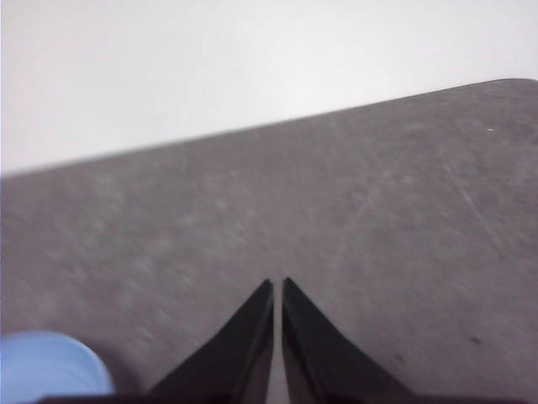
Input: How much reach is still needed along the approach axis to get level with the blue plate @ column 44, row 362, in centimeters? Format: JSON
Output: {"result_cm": 11.5}
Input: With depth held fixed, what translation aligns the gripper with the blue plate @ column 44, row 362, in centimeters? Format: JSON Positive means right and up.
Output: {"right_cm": -17.2, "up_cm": -14.1}
